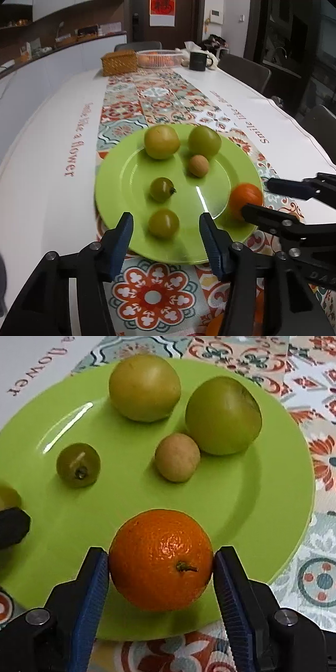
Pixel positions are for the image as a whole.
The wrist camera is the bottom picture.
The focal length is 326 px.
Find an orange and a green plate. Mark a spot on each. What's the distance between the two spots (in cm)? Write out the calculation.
Orange: pixel (160, 558), depth ≈ 11.2 cm
Green plate: pixel (277, 485), depth ≈ 18.4 cm
Difference in the image plane ≈ 7.2 cm
Depth difference = 18.4 − 11.2 = 7.2 cm
Straight-line distance = √(difference in the image plane² + depth difference²) = √(7.2² + 7.2²) = 10.2 cm
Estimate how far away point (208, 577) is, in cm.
11.9
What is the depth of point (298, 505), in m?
0.169
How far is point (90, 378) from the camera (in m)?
0.261
